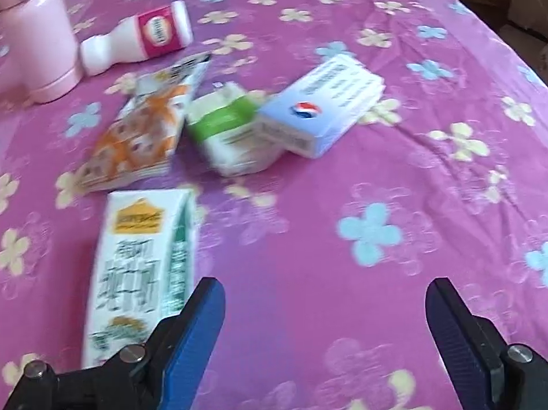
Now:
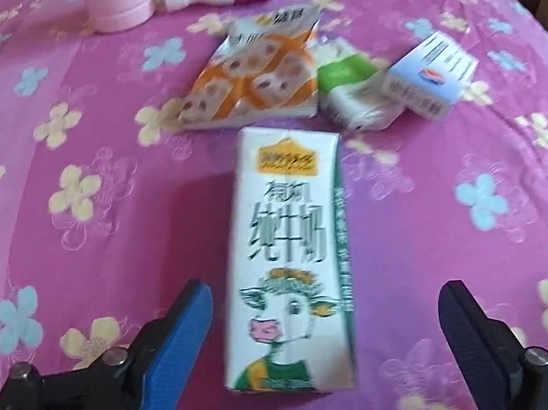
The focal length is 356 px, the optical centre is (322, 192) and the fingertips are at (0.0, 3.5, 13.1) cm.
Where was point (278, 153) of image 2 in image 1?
[132, 214]
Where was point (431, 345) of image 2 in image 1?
[294, 389]
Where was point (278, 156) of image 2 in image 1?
[132, 216]
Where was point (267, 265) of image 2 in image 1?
[110, 314]
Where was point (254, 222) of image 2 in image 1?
[104, 278]
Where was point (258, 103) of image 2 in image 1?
[133, 165]
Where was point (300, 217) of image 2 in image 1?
[140, 272]
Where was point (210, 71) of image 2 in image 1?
[106, 136]
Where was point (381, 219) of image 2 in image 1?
[249, 263]
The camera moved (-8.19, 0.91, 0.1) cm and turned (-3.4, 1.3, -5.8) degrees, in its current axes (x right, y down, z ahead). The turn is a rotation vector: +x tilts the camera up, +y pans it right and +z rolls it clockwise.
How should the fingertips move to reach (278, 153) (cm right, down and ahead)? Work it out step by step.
Same point in image 1: (132, 214)
Lens distortion: too large to triangulate
Depth ≈ 16.2 cm
Right of the camera = (x − centre x) × depth / focal length = (278 − 322) × 16.2 / 356 = -2.0 cm
Down from the camera = (y − centre y) × depth / focal length = (153 − 192) × 16.2 / 356 = -1.8 cm
From the fingertips = (right, down, depth) − fingertips = (-2.0, -1.8, 16.2) − (0.0, 3.5, 13.1) = (-2.0, -5.3, 3.1) cm
Between the fingers? no
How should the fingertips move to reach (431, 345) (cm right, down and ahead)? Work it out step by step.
Same point in image 1: (294, 389)
Lens distortion: too large to triangulate
Depth ≈ 16.0 cm
Right of the camera ≈ 5.4 cm
Down from the camera ≈ 7.6 cm
From the fingertips = (right, down, depth) − fingertips = (5.4, 7.6, 16.0) − (0.0, 3.5, 13.1) = (5.4, 4.1, 2.9) cm
Between the fingers? no
